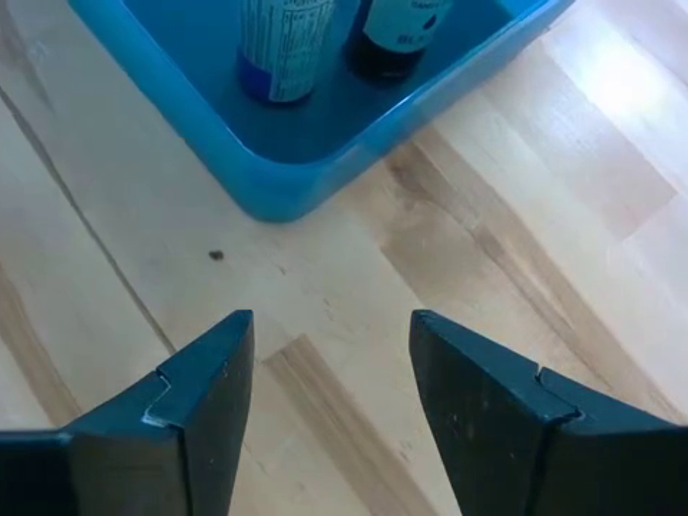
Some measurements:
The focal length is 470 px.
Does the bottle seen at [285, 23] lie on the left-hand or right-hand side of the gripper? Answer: left
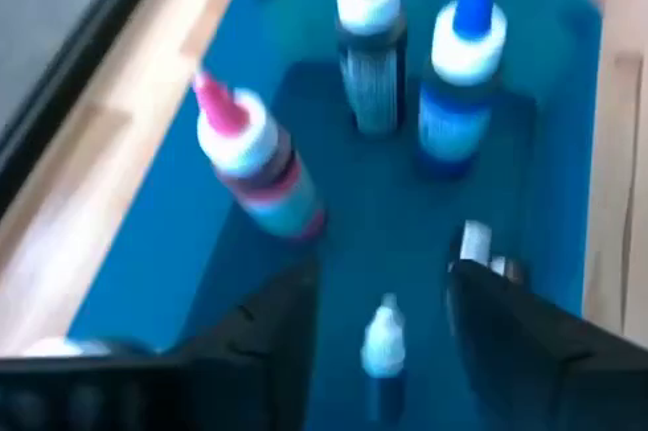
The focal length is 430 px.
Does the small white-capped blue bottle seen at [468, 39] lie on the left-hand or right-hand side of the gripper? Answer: right
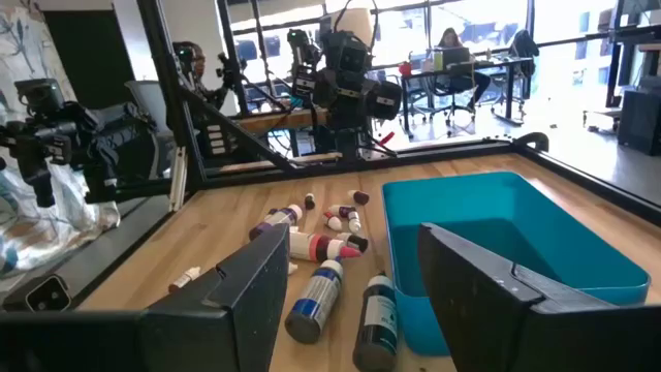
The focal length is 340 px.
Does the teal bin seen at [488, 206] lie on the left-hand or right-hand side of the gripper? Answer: right
